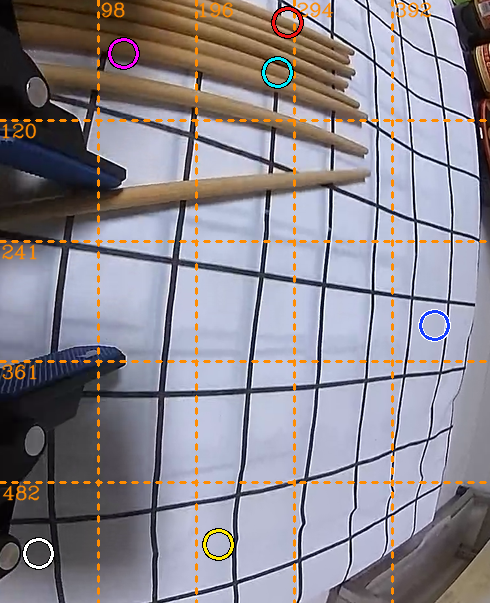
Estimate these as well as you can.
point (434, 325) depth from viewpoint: 0.24 metres.
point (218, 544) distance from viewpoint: 0.15 metres.
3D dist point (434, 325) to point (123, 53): 0.23 metres.
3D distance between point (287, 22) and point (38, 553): 0.25 metres.
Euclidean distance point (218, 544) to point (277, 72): 0.21 metres.
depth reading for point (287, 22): 0.16 metres.
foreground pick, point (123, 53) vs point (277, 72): Point (123, 53).
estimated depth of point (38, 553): 0.11 metres.
